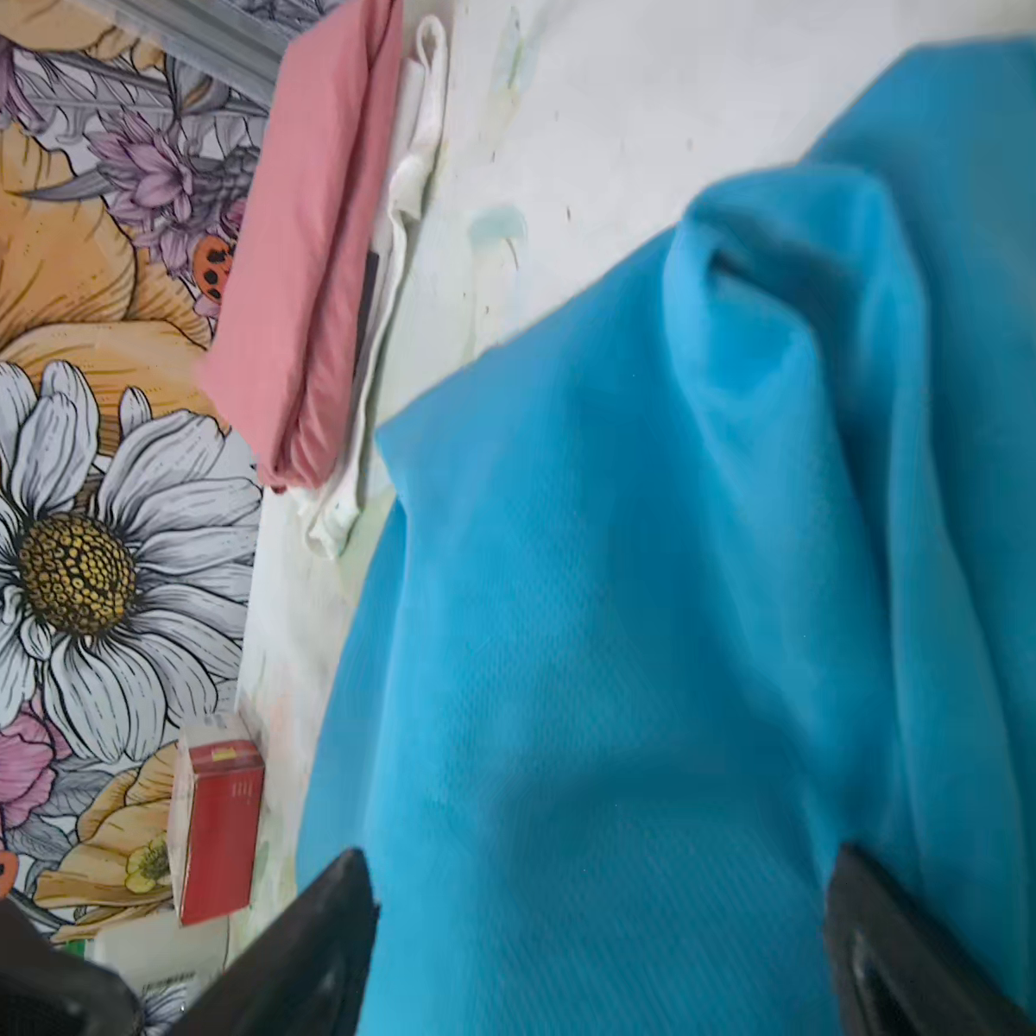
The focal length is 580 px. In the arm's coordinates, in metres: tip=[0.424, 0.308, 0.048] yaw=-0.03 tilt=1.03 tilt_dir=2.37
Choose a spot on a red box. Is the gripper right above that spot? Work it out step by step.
Red box: pixel (209, 822)
Spot straight below the gripper: (747, 828)
Offset right in the image: about -0.434 m
Offset up in the image: about -0.087 m
Image right, in the arm's axes = (cos(yaw), sin(yaw)) = (cos(-0.03), sin(-0.03)) = (1.000, -0.030)
Image up, in the arm's axes = (-sin(yaw), cos(yaw)) = (0.030, 1.000)
Move = offset right * image right + offset up * image up = -0.434 * (1.000, -0.030) + (-0.087) * (0.030, 1.000) = (-0.437, -0.074) m
Goal = tip + move = (0.424, 0.308) + (-0.437, -0.074) = (-0.013, 0.234) m
Length of the move = sqrt((-0.437)^2 + (-0.074)^2) = 0.443 m
Lined up (within 0.02 m)? 0.443 >= 0.02, so no
